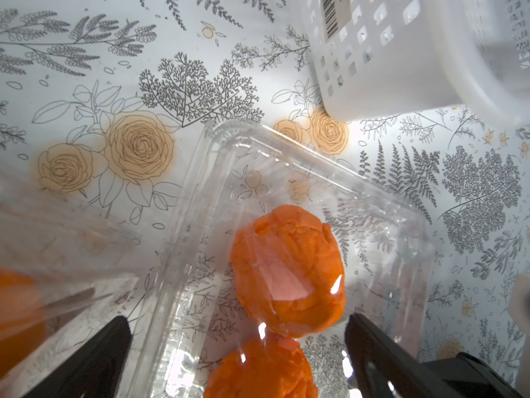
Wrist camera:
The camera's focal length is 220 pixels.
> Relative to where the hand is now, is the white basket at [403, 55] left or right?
Right!
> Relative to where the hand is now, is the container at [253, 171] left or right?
Right!
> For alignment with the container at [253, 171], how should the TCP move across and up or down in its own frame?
You'd move 13 millimeters to the right and 31 millimeters up.
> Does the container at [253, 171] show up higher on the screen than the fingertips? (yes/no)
Yes.
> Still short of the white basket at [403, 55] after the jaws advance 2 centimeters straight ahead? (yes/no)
yes
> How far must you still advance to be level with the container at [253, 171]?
Close to 89 millimeters.
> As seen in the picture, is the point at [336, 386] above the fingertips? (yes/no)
No.
